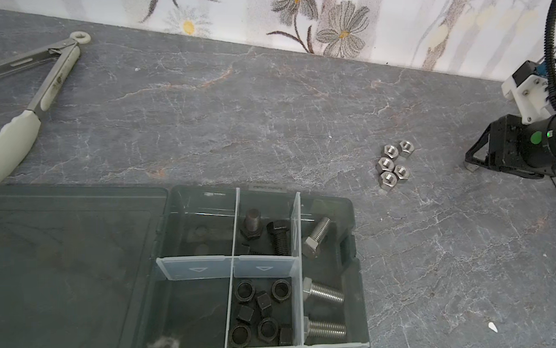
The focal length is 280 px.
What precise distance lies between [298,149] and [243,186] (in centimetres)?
10.0

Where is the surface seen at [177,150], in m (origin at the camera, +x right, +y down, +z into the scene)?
(-0.128, -0.027, 0.396)

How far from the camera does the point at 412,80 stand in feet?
1.839

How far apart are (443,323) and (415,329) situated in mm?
39

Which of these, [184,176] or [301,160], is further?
[301,160]

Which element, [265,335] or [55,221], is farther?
[55,221]

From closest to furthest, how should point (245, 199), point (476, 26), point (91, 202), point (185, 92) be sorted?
1. point (245, 199)
2. point (91, 202)
3. point (185, 92)
4. point (476, 26)

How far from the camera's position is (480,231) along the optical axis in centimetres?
37.7

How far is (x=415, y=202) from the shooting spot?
0.393m

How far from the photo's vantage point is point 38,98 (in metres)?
0.386

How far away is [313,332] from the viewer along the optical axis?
0.875ft

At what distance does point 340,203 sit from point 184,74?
12.46 inches

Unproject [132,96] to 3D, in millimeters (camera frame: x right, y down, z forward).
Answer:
(-198, -98, 438)

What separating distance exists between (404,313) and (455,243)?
0.132 meters

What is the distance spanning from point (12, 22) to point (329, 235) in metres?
0.544

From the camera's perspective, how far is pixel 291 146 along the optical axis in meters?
0.424

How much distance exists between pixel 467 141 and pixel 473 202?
13.0cm

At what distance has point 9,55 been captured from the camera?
0.453m

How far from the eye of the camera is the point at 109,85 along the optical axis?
1.460ft

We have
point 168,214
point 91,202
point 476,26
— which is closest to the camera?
point 168,214

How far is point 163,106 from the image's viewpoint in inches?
17.16

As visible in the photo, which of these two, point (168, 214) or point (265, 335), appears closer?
point (265, 335)

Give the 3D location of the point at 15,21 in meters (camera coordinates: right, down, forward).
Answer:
(-0.378, -0.204, 0.493)
